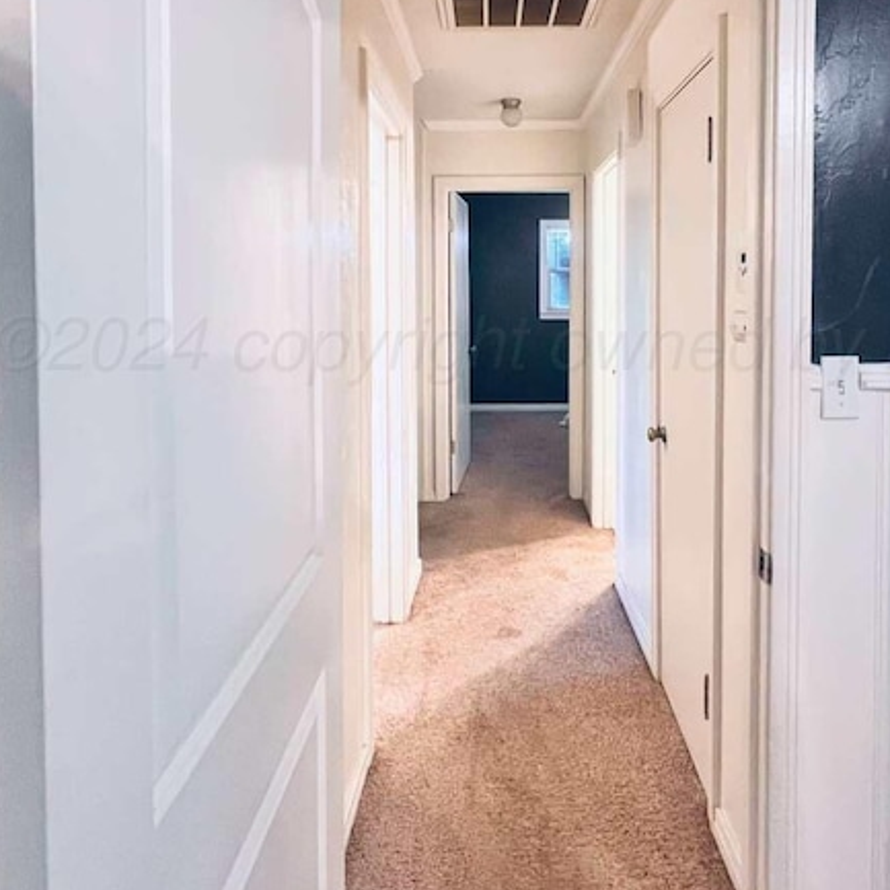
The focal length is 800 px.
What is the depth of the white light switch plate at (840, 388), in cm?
144.2
